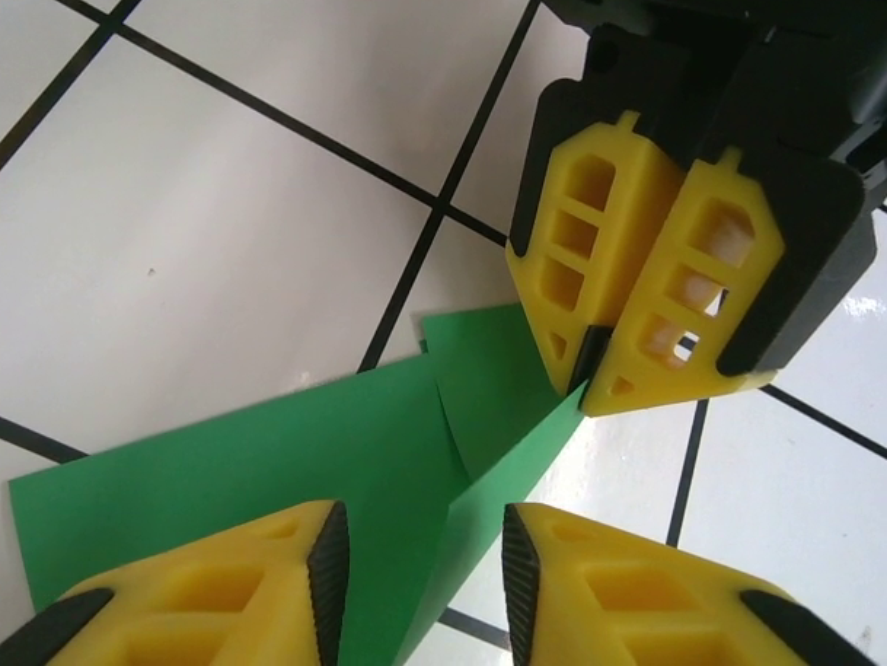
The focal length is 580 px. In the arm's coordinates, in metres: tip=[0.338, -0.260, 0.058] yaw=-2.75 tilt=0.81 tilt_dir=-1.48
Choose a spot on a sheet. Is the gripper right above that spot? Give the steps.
Sheet: pixel (246, 462)
Spot straight below the gripper: (364, 520)
Gap right in the picture: about -0.028 m
Gap up in the picture: about 0.013 m
Picture right, in the arm's axes = (cos(yaw), sin(yaw)) = (cos(-2.75), sin(-2.75)) = (-0.924, -0.382)
Picture up, in the arm's axes = (-sin(yaw), cos(yaw)) = (0.382, -0.924)
Move = gap right * picture right + gap up * picture up = -0.028 * (-0.924, -0.382) + 0.013 * (0.382, -0.924) = (0.031, -0.001) m
Target = tip + move = (0.338, -0.260) + (0.031, -0.001) = (0.369, -0.261) m
Length of the move = sqrt(0.031^2 + (-0.001)^2) = 0.031 m
Lined up (within 0.02 m)? 0.031 >= 0.02, so no
